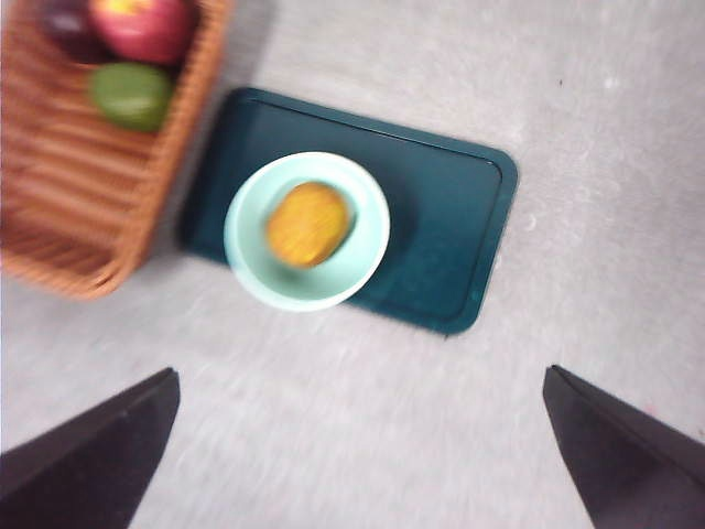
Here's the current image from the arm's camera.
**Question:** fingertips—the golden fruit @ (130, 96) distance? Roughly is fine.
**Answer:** 15 in.

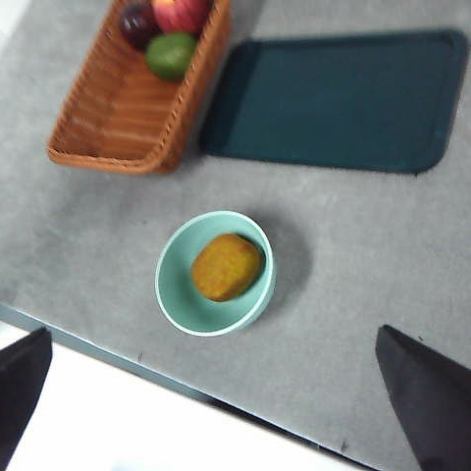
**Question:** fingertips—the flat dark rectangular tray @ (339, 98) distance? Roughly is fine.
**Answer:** 16 in.

